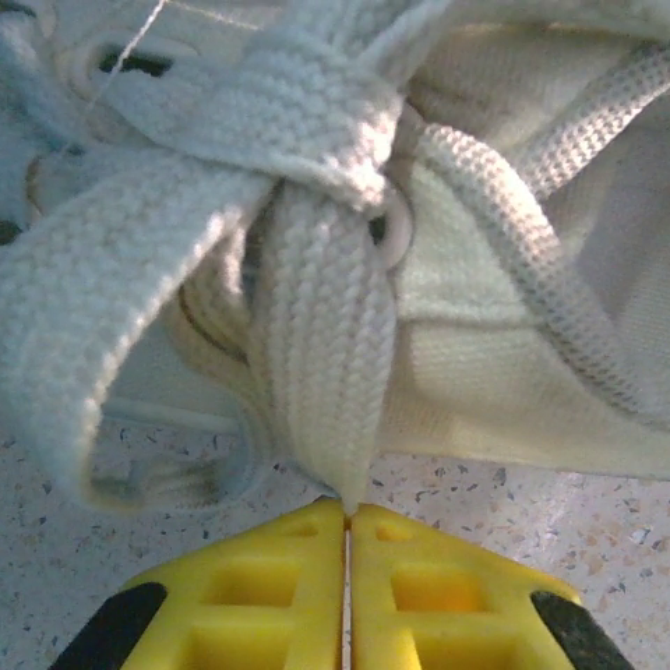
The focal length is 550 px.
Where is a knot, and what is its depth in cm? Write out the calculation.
Position in the image: (302, 115)
Endpoints: (279, 177), (322, 44)
Apparent span = sqrt((322 - 279)^2 + (177 - 44)^2) = 140 px
True span: about 1.3 cm
Depth = focal length * true span / apparent span = 550 * 1.3 / 140 = 5.1 cm
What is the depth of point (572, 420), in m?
0.062
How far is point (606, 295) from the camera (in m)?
0.112
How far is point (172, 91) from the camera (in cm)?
6.9
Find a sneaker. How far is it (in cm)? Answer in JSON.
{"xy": [345, 233], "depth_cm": 5.6}
